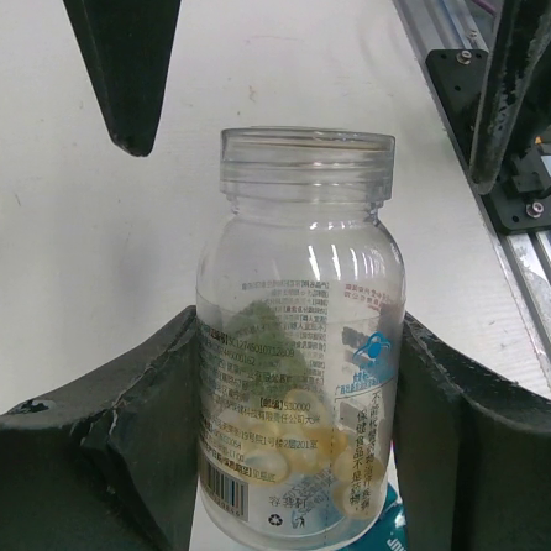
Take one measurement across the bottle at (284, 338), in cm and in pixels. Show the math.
Actual span ≈ 4.5 cm
Opposite edges: (200, 338), (399, 338)
Span in the image = 399 − 200 = 199 px
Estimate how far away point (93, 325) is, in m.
0.30
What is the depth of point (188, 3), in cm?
43.2
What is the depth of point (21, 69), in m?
0.37
